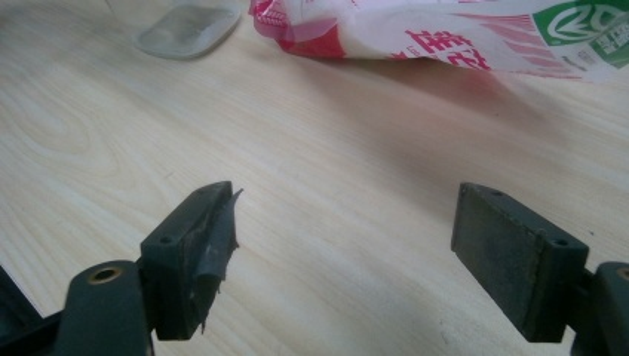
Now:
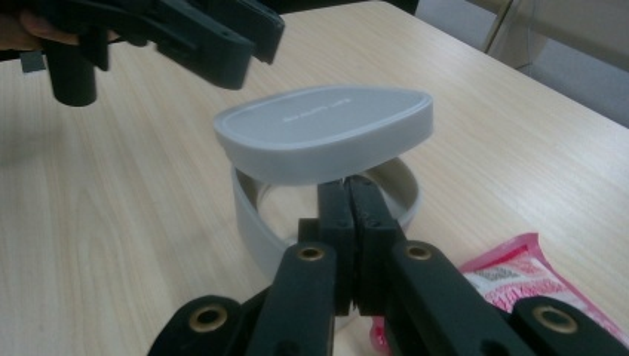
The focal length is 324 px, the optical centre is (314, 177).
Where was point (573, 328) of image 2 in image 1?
on the gripper
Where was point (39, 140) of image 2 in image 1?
out of view
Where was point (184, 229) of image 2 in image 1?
[91, 48]
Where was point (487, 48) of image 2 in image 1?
out of view
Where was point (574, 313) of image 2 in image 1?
on the gripper
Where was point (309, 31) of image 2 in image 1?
out of view
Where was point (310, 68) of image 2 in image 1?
out of view
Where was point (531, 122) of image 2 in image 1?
out of view
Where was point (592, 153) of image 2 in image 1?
out of view
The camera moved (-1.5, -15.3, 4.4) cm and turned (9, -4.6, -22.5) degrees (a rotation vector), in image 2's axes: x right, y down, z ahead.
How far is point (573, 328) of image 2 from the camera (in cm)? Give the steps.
Same point in image 1: it moves with the camera, so can't triangulate
Estimated depth ≈ 5.2 cm
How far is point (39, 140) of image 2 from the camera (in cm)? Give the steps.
Same point in image 1: out of view, so can't triangulate
Estimated depth ≈ 28.0 cm
